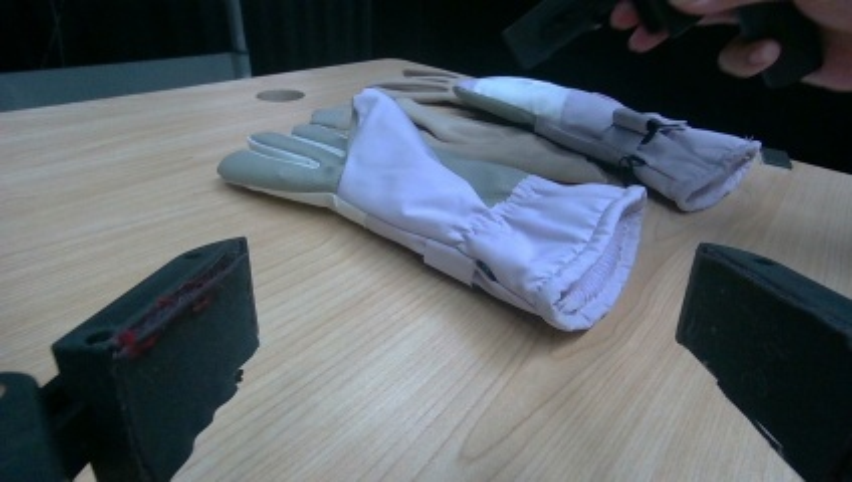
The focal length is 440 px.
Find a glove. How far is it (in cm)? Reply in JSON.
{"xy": [688, 161], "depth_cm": 28.4}
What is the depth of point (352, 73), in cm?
57.1
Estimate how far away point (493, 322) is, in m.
0.191
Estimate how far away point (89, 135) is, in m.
0.341
